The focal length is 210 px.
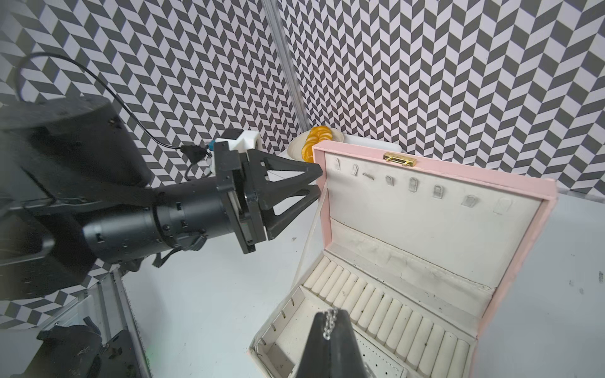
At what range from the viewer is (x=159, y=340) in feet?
1.335

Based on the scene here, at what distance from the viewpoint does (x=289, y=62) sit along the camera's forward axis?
0.716m

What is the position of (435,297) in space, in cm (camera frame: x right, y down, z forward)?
(16.1, 12.6, 27.7)

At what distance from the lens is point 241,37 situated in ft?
2.044

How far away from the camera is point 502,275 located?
209 millimetres

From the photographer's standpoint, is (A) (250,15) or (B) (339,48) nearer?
(B) (339,48)

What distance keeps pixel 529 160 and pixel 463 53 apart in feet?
0.781

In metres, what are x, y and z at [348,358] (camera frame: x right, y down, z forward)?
(0.011, 0.045, 0.062)

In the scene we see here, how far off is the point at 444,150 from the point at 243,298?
0.559m

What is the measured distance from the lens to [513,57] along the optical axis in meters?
0.356

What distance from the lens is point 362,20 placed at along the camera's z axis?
19.07 inches

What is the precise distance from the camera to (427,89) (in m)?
0.476

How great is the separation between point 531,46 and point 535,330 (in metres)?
0.400

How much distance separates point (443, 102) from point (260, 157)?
1.469ft

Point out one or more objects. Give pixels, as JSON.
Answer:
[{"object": "fine silver jewelry chain", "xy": [329, 322]}]

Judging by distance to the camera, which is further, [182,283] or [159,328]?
[182,283]

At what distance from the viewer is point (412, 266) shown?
0.913ft

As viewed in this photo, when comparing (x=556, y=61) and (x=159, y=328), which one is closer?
(x=556, y=61)
